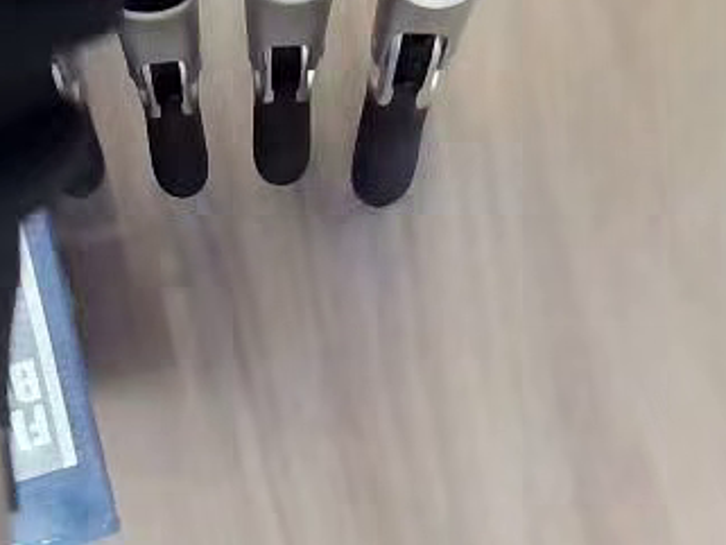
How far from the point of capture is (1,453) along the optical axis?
5.5 centimetres

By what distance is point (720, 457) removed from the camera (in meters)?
0.114

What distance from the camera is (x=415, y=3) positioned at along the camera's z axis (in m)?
0.093

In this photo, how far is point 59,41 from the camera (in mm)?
43

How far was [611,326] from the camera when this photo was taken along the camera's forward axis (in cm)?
12.1

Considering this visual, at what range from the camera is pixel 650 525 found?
12.3 centimetres

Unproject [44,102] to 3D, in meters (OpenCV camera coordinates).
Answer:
(-0.022, -0.012, 0.045)

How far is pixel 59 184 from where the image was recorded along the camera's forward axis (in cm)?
4.6

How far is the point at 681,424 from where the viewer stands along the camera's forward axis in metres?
0.117

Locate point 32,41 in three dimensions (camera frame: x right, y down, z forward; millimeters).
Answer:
(-21, -15, 41)

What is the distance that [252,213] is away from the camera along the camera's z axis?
0.177 m
